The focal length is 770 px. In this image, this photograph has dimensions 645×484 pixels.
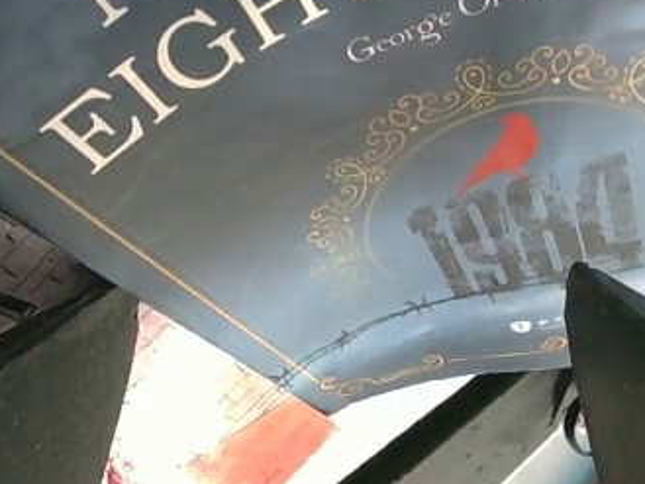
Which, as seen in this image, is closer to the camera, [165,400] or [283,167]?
[283,167]

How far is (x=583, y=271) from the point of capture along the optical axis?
138mm

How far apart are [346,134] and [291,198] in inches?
0.68

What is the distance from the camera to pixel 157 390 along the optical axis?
176mm

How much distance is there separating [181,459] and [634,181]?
125 millimetres

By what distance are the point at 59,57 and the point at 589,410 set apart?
0.339 ft

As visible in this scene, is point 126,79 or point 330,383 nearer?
point 126,79

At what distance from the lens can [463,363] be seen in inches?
8.22

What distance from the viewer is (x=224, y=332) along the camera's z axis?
16.7 cm

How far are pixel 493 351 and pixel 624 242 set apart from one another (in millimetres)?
50

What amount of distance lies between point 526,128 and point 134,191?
72 millimetres

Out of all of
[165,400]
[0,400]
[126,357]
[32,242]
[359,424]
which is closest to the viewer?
[0,400]

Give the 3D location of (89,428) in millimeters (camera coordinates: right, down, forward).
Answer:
(-38, 31, 130)

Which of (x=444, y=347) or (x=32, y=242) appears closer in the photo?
(x=32, y=242)

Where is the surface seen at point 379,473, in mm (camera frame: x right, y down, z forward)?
(26, 104, 352)

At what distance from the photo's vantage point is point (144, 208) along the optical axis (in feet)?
0.421

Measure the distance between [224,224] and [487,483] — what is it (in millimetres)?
373

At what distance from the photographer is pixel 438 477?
393 millimetres

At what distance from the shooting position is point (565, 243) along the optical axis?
17.1 centimetres

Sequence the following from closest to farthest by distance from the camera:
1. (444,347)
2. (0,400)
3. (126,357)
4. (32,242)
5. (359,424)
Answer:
1. (0,400)
2. (32,242)
3. (126,357)
4. (444,347)
5. (359,424)

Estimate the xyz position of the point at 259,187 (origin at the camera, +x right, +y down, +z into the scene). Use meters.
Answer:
(-0.011, -0.010, 0.139)

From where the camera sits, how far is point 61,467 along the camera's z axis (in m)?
0.118

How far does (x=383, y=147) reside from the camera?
0.464 feet
